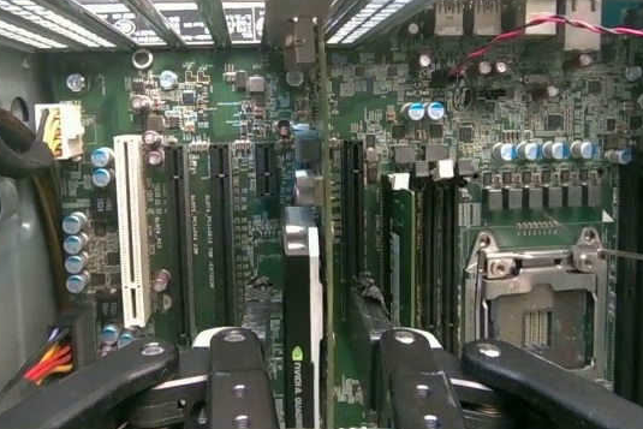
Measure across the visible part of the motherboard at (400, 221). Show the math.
Real size ≈ 27.0 cm
Edges: (67, 250), (616, 203)
Size in pixels = √((616 − 67)² + (250 − 203)²) = 551 px
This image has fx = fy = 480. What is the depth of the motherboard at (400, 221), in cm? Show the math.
Depth = focal length × real size ÷ size in pixels = 480 × 27.0 ÷ 551 = 23.5 cm
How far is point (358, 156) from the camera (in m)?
0.222
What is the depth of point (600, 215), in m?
0.239
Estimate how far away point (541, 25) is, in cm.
20.0
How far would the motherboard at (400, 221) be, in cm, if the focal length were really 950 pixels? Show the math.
Depth = focal length × real size ÷ size in pixels = 950 × 27.0 ÷ 551 = 46.6 cm
